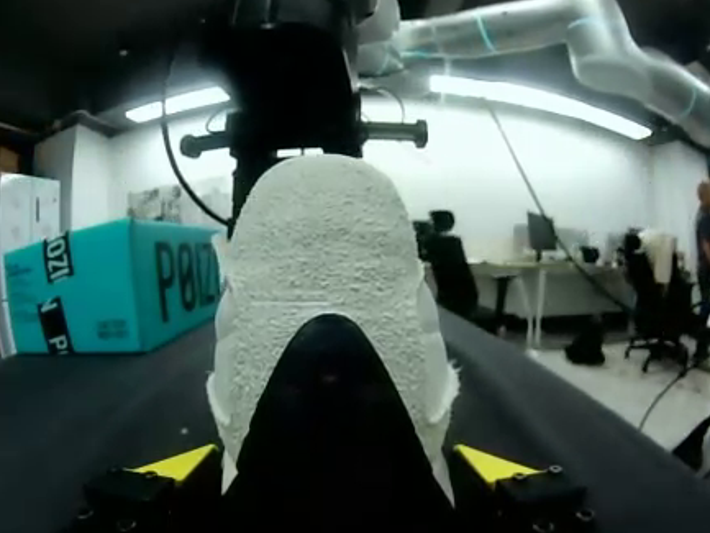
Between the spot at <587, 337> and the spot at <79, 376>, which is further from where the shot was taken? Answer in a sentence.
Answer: Ranking the spot at <79, 376> and the spot at <587, 337> by depth, the farther comes out as the spot at <587, 337>.
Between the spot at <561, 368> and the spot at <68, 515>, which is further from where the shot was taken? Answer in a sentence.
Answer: Ranking the spot at <68, 515> and the spot at <561, 368> by depth, the farther comes out as the spot at <561, 368>.
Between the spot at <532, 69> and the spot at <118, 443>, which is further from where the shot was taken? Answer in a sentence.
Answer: Ranking the spot at <118, 443> and the spot at <532, 69> by depth, the farther comes out as the spot at <532, 69>.
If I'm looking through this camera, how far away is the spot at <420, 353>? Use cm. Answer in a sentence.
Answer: From where the picture was taken, the spot at <420, 353> is about 8.7 cm away.
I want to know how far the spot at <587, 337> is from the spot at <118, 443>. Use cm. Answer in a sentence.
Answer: From the spot at <587, 337> to the spot at <118, 443> it is 291.4 cm.
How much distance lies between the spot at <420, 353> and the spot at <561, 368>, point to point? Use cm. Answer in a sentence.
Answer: The vector from the spot at <420, 353> to the spot at <561, 368> has a length of 270.1 cm.
